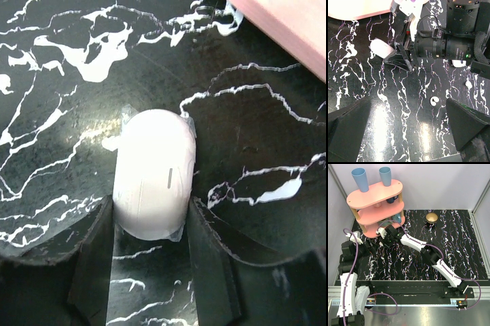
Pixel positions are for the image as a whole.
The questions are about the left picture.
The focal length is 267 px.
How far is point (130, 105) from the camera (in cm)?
15.4
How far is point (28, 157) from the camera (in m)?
0.159
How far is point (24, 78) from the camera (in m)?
0.159
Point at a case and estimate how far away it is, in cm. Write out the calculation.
Pixel: (157, 163)
Edge pixels: (147, 239), (161, 109)
Size in pixels = √((161 - 147)² + (239 - 109)²) = 131 px
Physical size ≈ 6.7 cm
Depth = focal length × physical size / size in pixels = 267 × 6.7 / 131 = 13.7 cm
